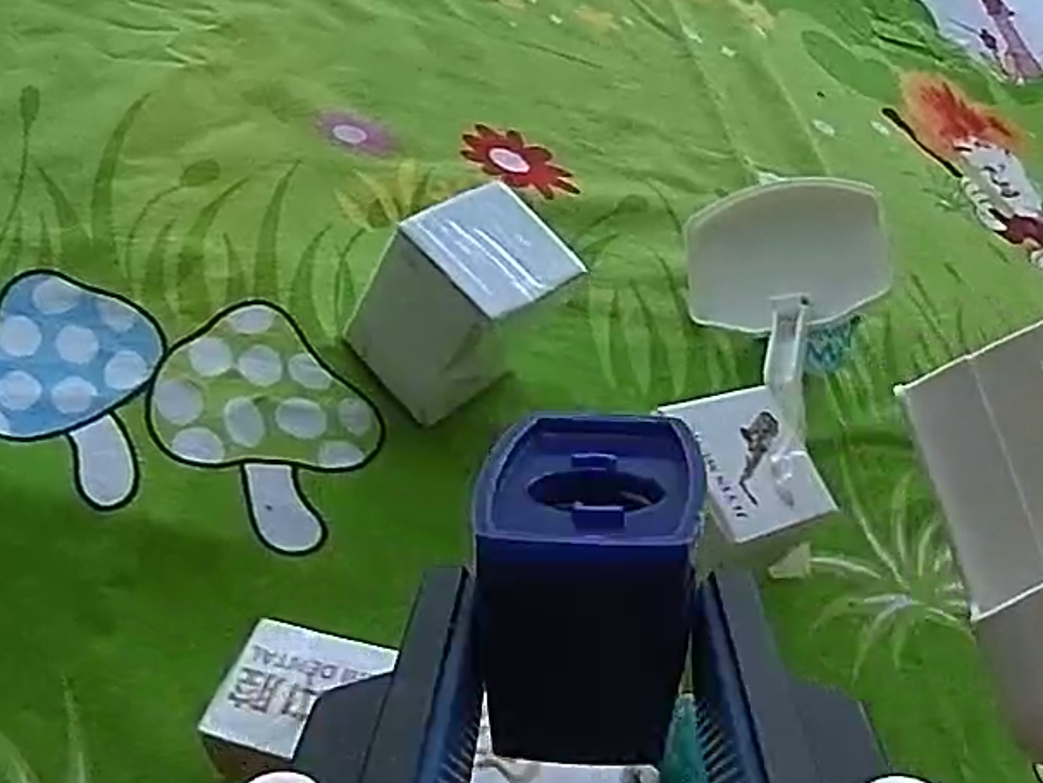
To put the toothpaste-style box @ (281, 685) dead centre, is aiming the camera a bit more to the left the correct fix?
yes
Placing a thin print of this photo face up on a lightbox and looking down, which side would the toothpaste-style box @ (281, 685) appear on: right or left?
left
